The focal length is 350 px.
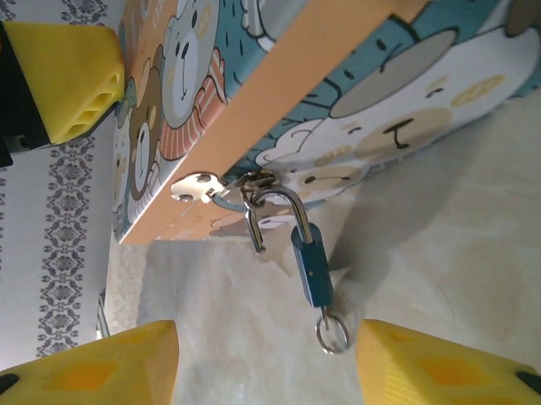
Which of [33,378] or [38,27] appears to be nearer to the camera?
[33,378]

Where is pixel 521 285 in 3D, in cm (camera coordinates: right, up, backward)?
(6.3, -2.1, -8.7)

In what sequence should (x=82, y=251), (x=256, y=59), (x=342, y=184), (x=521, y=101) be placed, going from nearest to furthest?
(x=256, y=59) → (x=521, y=101) → (x=342, y=184) → (x=82, y=251)

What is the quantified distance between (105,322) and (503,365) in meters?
0.686

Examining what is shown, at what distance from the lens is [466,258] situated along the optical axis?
0.326 feet

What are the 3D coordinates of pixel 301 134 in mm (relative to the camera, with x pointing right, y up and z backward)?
(8, 18, -92)

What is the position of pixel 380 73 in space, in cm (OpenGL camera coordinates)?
(2.3, 2.7, -7.2)

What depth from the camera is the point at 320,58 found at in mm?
63

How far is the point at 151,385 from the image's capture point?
72 mm

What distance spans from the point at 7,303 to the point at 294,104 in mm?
758

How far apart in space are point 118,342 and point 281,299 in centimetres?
10.7

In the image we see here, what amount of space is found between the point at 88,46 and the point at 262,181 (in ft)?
0.343

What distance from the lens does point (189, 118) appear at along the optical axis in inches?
3.45

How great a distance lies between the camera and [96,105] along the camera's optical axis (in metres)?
0.167

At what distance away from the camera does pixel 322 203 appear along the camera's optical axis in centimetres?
15.2

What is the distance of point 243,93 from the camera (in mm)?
69

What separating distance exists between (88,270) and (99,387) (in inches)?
28.05

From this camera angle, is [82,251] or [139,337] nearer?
[139,337]

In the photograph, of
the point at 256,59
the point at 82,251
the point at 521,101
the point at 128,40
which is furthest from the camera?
the point at 82,251

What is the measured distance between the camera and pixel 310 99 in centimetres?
7.8

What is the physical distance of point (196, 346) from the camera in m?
0.261

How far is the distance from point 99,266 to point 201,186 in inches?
26.81

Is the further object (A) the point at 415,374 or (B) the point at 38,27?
(B) the point at 38,27
